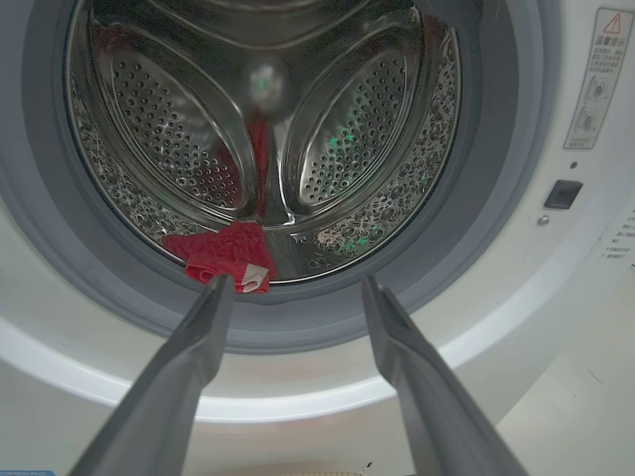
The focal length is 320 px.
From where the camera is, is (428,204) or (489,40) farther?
(428,204)

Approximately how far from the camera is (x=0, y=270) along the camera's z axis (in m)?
0.190

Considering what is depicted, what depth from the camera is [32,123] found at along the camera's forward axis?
0.528ft

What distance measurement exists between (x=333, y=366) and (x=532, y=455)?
1.610ft

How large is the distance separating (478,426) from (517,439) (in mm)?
669

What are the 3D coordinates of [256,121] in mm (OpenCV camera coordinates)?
(-99, -185, 525)

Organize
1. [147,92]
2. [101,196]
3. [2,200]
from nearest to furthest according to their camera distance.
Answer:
[2,200] → [101,196] → [147,92]

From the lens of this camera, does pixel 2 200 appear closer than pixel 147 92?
Yes

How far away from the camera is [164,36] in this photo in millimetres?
446

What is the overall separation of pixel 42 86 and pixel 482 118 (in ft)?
0.845

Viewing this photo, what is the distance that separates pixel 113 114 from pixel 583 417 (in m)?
1.002

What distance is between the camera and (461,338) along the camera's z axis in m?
0.297

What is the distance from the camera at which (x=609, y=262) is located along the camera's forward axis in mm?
254

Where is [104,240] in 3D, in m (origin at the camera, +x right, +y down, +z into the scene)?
(-0.150, 0.002, 0.218)

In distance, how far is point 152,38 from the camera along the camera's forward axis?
0.447 meters

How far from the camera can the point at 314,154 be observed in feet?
1.814

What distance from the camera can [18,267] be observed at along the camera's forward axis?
7.56 inches

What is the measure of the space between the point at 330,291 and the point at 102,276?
182 mm

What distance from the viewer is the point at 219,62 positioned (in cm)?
47.4

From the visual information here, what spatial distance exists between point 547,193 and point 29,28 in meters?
0.310

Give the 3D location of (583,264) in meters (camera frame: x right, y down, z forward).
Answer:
(0.203, 0.020, 0.249)

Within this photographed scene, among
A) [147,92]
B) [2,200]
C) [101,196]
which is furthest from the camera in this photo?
[147,92]
